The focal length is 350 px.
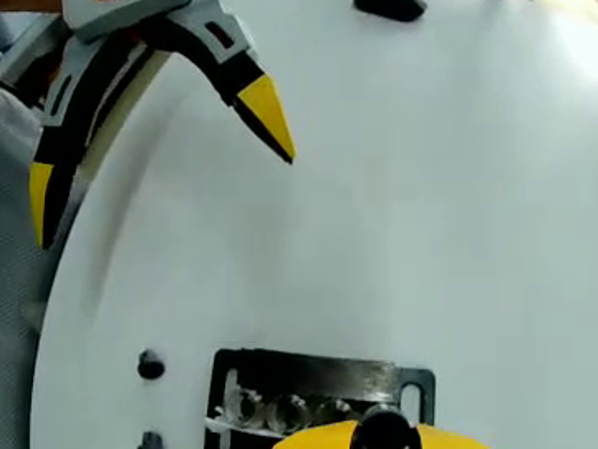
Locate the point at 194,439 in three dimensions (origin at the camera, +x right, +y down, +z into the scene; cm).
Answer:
(-7.4, 13.1, 18.7)

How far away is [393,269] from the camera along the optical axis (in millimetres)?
227

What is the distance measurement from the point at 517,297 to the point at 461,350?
5.8 centimetres

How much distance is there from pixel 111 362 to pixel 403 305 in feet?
0.698

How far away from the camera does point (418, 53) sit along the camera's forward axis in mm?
347

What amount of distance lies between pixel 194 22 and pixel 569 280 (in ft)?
1.013

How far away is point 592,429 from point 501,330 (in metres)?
0.106

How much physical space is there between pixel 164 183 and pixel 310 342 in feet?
0.600

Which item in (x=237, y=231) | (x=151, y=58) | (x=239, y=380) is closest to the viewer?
(x=239, y=380)

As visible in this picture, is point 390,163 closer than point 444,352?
No

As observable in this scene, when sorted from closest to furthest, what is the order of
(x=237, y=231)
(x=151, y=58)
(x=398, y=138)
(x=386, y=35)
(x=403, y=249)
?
(x=403, y=249), (x=237, y=231), (x=398, y=138), (x=386, y=35), (x=151, y=58)

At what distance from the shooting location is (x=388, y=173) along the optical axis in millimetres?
266

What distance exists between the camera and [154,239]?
263 mm

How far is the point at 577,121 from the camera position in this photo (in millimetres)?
283

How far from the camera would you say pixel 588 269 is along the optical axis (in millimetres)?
204

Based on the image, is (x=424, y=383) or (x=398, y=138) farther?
(x=398, y=138)

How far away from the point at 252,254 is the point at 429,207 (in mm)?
132

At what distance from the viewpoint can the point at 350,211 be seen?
253 mm

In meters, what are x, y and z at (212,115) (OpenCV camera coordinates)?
(-0.087, -0.105, 0.324)

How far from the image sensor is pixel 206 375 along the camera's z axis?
8.16 inches

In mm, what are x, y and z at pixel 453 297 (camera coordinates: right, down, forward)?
(100, 48, 211)

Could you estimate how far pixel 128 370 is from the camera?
0.703ft
